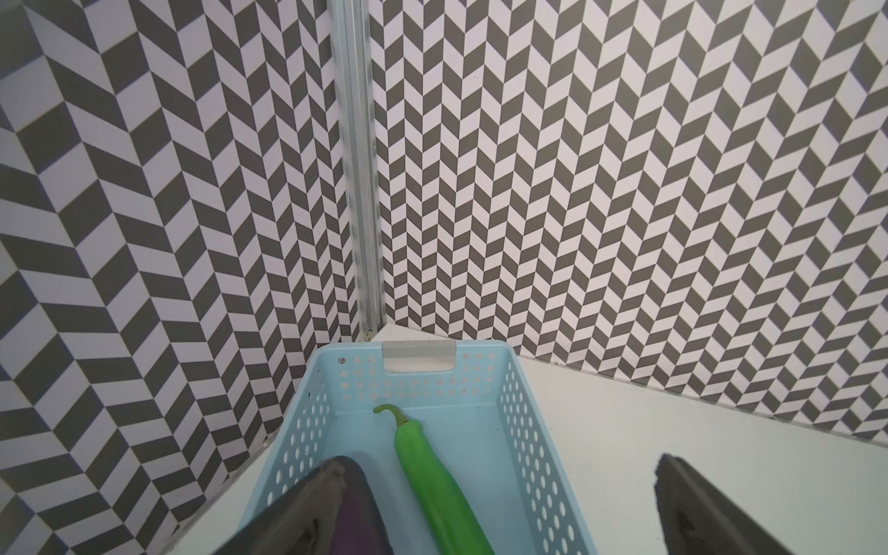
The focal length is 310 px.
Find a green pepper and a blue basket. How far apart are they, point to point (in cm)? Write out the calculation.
Green pepper: pixel (433, 470), depth ≈ 28.7 cm
Blue basket: pixel (433, 385), depth ≈ 37.0 cm
Offset across the image ≈ 4.8 cm
Depth offset = 37.0 - 28.7 = 8.3 cm
Straight-line distance = sqrt(offset across the image^2 + depth offset^2) = sqrt(4.8^2 + 8.3^2) = 9.6 cm
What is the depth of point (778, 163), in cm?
31.5
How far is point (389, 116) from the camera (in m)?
0.397
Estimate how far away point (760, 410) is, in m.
0.434
